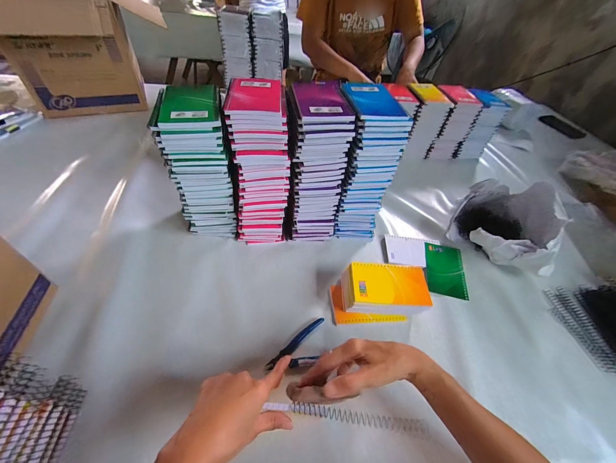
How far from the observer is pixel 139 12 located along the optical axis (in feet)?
2.765

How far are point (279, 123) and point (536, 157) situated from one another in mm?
1036

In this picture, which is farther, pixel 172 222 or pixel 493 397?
pixel 172 222

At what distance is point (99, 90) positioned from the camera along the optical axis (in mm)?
834

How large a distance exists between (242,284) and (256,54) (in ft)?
2.602

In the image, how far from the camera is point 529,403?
1.317ft

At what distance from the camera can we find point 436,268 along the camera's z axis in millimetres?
564

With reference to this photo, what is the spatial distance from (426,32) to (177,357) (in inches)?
81.94

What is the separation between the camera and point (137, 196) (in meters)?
0.636

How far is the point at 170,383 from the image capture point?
14.88 inches

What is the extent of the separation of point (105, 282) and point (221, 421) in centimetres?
35.1

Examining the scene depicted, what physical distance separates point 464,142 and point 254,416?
3.078ft

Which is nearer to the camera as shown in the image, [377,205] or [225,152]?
[225,152]

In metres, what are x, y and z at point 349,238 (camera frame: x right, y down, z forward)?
(0.095, 0.017, 0.602)

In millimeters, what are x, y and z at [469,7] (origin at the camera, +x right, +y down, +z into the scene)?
(1275, -1770, 2050)

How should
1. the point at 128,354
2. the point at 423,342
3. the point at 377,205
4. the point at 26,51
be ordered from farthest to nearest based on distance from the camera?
the point at 26,51
the point at 377,205
the point at 423,342
the point at 128,354

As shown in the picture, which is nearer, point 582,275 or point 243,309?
point 243,309

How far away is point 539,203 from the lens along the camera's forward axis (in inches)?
21.47

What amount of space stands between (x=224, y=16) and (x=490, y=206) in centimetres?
94.2

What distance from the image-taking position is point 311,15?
0.971 metres

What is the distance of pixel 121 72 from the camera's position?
2.677ft

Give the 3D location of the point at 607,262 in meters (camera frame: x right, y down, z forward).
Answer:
(0.783, 0.081, 0.678)

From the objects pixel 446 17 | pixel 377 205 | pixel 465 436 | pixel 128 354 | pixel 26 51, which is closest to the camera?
pixel 465 436
